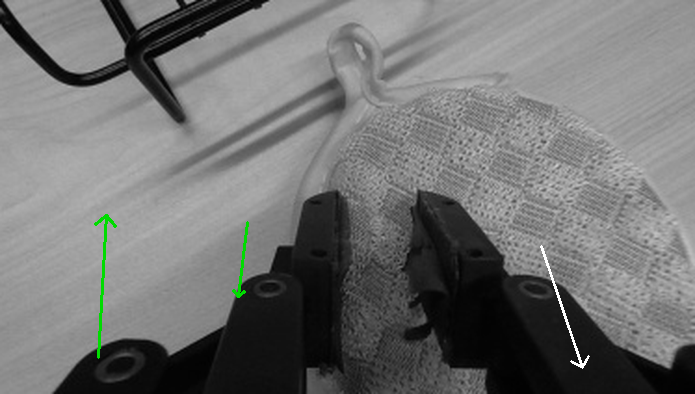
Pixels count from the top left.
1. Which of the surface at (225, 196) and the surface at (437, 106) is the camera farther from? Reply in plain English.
The surface at (225, 196) lies farther out.
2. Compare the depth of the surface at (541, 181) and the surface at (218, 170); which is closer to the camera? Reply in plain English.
I'd say the surface at (541, 181).
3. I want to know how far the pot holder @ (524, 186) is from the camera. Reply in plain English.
Its depth is about 11.0 centimetres.
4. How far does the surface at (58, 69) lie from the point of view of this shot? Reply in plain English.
Somewhere near 9.8 centimetres.
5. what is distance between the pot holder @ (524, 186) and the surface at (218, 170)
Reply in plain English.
Around 9.6 centimetres, point to point.
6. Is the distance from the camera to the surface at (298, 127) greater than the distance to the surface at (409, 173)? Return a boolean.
true
